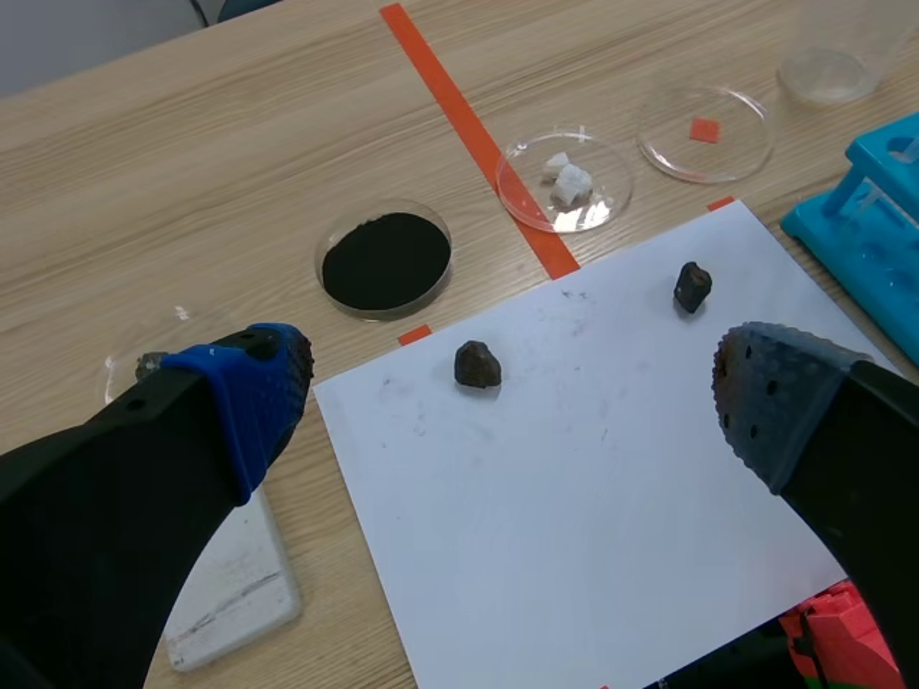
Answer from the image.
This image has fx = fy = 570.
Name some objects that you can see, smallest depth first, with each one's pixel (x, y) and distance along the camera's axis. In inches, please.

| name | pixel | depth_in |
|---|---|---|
| red plastic object | [850, 649] | 8.9 |
| white paper sheet | [546, 488] | 11.7 |
| dark brown rock | [474, 365] | 12.4 |
| dark brown rock | [692, 286] | 12.7 |
| dark brown rock | [150, 362] | 12.8 |
| blue test tube rack | [865, 230] | 12.9 |
| clear petri dish | [435, 276] | 14.2 |
| clear petri dish | [173, 329] | 14.3 |
| petri dish with black powder | [382, 260] | 14.6 |
| white rock | [572, 184] | 14.7 |
| clear plastic cup | [840, 50] | 14.9 |
| white rock | [552, 167] | 15.1 |
| clear petri dish | [523, 190] | 15.4 |
| red plastic object | [708, 131] | 15.8 |
| clear petri dish | [694, 132] | 15.9 |

